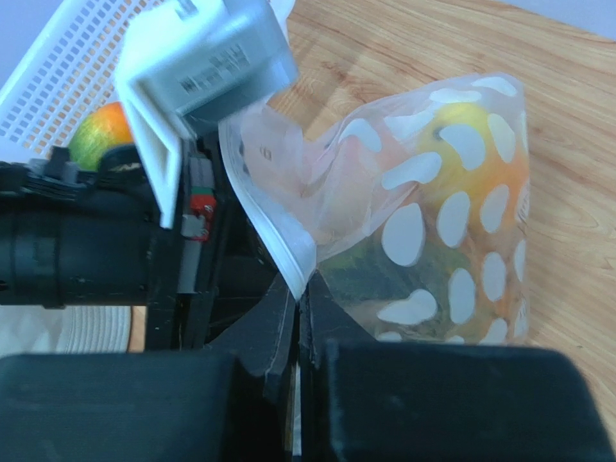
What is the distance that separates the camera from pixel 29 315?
37.5cm

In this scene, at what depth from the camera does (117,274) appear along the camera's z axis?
0.502ft

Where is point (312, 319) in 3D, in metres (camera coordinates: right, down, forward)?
(0.001, 0.021, 0.096)

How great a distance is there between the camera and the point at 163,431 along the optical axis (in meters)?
0.030

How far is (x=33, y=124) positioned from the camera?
47.7 cm

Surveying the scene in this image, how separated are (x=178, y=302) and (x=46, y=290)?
47 millimetres

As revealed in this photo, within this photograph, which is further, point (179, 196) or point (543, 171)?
point (543, 171)

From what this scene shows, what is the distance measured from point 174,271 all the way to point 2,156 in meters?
0.453

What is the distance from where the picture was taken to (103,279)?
152 mm

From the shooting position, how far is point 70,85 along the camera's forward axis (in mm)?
482

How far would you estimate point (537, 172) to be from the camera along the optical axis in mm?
352

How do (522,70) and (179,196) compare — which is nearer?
(179,196)

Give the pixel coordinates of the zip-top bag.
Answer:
[432,221]

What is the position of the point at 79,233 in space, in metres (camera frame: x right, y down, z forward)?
(-0.083, 0.001, 0.146)

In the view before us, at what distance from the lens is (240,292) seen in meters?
0.188

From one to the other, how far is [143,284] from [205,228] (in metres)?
0.037

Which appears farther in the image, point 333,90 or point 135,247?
point 333,90

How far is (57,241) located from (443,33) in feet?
1.304
